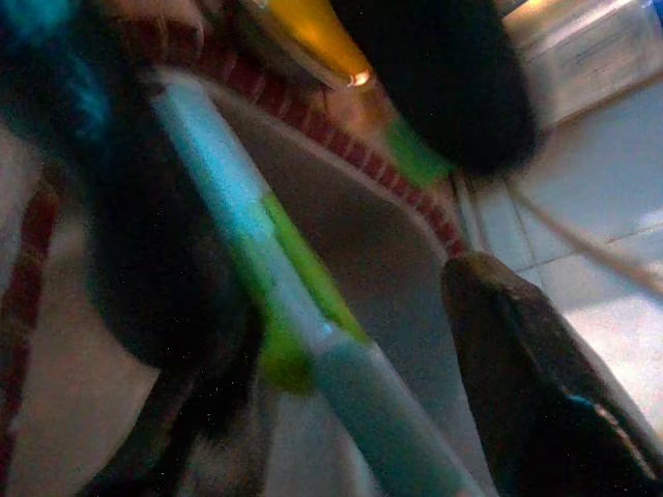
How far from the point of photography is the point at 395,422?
6.6cm

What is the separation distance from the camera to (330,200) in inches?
12.99

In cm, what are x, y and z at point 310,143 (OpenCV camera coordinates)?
(-1.3, -6.6, 27.2)

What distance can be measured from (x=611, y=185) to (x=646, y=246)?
66mm

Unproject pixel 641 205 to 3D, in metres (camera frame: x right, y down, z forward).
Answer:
(0.281, -0.034, 0.368)

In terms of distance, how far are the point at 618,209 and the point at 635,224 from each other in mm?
19

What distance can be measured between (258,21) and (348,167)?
0.397 ft

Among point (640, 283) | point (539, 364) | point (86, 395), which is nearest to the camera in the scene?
point (539, 364)

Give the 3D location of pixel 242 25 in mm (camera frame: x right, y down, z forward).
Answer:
(-43, -109, 206)

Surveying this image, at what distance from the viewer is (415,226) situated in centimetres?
36.7

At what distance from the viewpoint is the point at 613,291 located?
36.5cm

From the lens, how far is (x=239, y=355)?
0.230 ft

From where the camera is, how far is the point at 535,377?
0.06 metres

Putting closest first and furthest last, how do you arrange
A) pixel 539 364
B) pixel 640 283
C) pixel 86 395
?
pixel 539 364
pixel 86 395
pixel 640 283

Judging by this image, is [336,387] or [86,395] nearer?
[336,387]

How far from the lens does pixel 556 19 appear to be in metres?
0.26

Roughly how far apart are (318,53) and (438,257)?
212 millimetres

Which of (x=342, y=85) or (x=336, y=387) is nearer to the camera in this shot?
(x=336, y=387)

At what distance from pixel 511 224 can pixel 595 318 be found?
0.394 ft

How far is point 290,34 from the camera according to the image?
0.22 meters

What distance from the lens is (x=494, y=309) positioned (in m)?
0.07

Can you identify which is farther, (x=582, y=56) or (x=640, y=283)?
(x=640, y=283)

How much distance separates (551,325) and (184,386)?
0.06 meters
